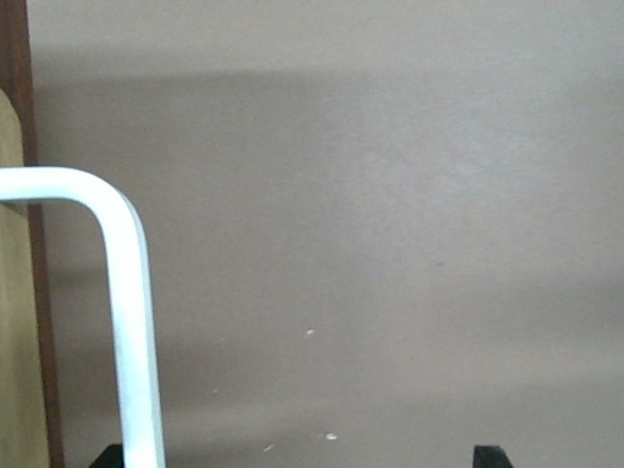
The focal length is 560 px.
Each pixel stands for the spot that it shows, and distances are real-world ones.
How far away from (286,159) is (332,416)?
13.4cm

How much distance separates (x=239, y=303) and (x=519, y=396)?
0.514ft

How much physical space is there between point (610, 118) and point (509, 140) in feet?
0.19

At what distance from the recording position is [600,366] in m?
0.29

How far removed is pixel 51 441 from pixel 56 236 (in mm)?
152

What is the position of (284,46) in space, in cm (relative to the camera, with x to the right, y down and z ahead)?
(-1.4, -9.5, 29.0)

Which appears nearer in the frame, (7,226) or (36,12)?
(7,226)

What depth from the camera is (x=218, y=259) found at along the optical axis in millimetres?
284

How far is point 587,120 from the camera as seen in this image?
0.30 metres

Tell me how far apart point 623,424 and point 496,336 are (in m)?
0.09

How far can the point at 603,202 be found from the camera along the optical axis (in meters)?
0.30

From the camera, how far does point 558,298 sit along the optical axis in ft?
0.96

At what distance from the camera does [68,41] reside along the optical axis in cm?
28.4

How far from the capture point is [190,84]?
0.941 ft

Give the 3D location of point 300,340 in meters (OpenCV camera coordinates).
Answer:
(-0.006, 0.055, 0.284)

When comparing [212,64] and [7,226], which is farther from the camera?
[212,64]

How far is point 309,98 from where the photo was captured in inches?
11.41

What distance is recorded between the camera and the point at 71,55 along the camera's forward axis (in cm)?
28.4

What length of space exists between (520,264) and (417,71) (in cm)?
11.6

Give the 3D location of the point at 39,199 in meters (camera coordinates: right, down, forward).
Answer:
(-0.065, -0.008, 0.138)
